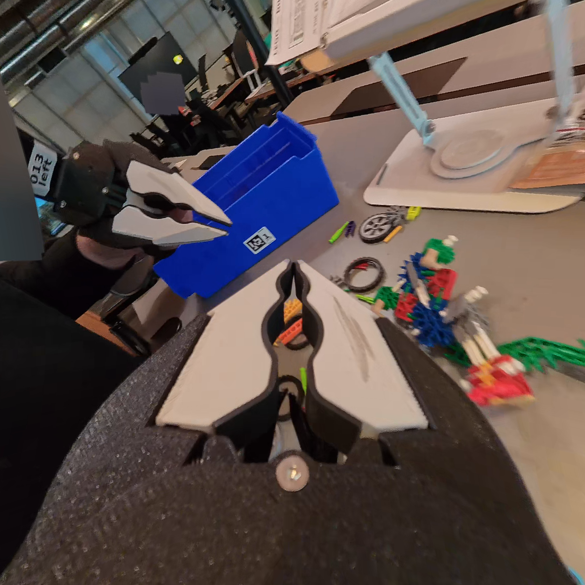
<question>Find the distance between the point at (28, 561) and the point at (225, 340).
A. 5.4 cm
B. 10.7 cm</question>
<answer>A.</answer>
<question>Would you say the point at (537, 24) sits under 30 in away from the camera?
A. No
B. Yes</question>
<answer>B.</answer>
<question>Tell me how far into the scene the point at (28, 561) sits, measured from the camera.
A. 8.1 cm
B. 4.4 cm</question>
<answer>B.</answer>
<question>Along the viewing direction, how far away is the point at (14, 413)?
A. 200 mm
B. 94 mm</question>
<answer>A.</answer>
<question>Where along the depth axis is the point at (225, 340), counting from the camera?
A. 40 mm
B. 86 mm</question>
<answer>B.</answer>
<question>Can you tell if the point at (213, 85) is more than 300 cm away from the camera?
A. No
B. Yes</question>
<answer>B.</answer>
